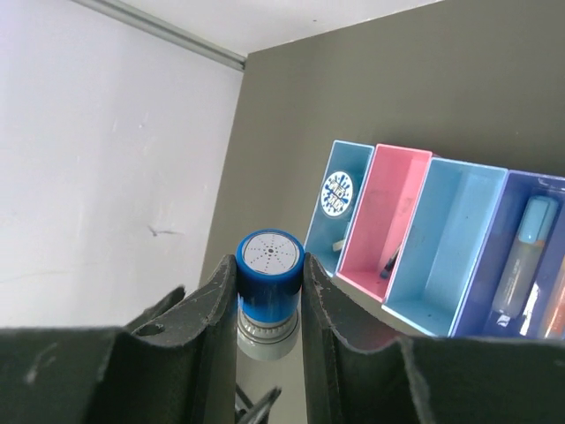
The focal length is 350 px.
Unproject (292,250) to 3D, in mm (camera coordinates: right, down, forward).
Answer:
(4, 14, 139)

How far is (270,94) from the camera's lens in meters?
0.736

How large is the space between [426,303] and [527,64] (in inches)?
10.86

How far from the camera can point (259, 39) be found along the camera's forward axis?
72.9 centimetres

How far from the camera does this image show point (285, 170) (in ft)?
2.172

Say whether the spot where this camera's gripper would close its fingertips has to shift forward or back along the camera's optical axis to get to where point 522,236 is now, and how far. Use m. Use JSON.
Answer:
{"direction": "forward", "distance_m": 0.171}

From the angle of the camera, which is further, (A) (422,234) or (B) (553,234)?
(A) (422,234)

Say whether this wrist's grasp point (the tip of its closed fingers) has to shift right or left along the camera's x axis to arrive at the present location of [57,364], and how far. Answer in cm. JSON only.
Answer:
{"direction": "left", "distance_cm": 1.7}

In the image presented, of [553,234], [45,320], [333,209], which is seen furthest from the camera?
[45,320]

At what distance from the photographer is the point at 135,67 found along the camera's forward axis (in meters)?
0.761

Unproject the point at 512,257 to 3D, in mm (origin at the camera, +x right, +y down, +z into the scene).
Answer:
(221, 41, 329)

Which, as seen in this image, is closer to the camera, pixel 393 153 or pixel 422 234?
pixel 422 234

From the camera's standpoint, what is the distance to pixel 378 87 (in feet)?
1.662

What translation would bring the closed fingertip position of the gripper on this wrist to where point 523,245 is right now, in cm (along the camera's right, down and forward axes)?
(23.0, 0.8, 17.2)

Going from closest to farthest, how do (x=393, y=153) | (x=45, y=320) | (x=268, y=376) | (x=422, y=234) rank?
(x=422, y=234) < (x=393, y=153) < (x=268, y=376) < (x=45, y=320)

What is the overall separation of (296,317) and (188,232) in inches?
32.01

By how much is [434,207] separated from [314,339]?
32.9 centimetres

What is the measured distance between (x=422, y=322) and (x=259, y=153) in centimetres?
50.5

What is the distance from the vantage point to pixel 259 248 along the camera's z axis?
0.457 ft

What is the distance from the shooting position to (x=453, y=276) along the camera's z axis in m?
0.385

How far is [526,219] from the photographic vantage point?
12.54 inches

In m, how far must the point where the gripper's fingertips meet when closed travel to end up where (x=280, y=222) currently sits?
0.510

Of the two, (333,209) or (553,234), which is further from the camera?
(333,209)

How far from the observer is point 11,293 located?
73.0 centimetres

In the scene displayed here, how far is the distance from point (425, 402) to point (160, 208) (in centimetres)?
90.0

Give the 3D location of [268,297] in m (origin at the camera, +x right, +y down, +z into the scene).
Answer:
(-0.005, 0.032, 0.135)

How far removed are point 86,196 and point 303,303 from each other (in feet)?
2.588
